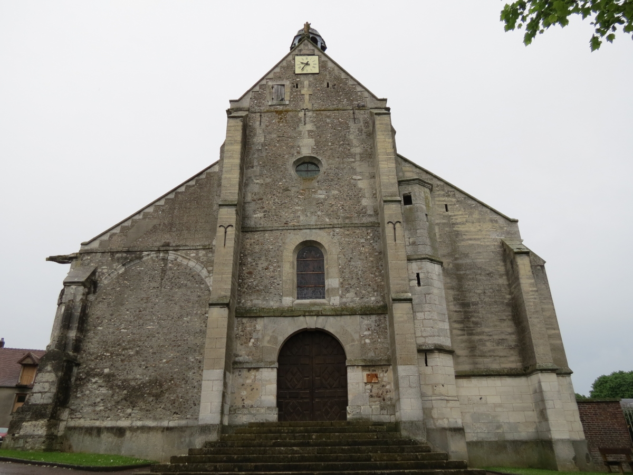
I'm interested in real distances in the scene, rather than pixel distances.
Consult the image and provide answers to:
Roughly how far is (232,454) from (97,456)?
4485 mm

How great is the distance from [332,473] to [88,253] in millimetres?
11360

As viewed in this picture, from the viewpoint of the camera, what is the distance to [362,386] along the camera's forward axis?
12805 millimetres

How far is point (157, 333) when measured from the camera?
1445 cm

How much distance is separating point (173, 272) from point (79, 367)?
397 cm

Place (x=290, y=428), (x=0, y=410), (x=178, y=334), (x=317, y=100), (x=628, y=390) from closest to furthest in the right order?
(x=290, y=428)
(x=178, y=334)
(x=317, y=100)
(x=0, y=410)
(x=628, y=390)

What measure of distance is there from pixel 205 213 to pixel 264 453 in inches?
344

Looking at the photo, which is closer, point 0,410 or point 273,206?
point 273,206

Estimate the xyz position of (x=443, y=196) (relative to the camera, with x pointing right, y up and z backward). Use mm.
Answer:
(4543, 1483, -16609)

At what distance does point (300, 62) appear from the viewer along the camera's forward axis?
1831cm

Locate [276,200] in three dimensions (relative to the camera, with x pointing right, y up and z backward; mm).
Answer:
(-1350, 1261, -15727)

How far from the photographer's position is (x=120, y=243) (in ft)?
52.9

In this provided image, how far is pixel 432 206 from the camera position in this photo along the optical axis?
1642 cm

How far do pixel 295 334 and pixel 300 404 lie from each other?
194 cm

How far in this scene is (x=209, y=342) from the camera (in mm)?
12555

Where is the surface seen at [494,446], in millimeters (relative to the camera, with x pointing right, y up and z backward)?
(4975, -5862, -13000)

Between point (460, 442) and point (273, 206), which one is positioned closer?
point (460, 442)

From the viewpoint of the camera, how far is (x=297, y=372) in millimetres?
13438

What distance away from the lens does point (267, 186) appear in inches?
631

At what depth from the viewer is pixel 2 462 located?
37.0 ft

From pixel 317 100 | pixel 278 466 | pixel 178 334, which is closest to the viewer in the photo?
pixel 278 466

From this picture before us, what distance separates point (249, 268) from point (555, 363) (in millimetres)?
9748

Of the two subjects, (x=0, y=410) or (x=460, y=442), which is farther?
(x=0, y=410)
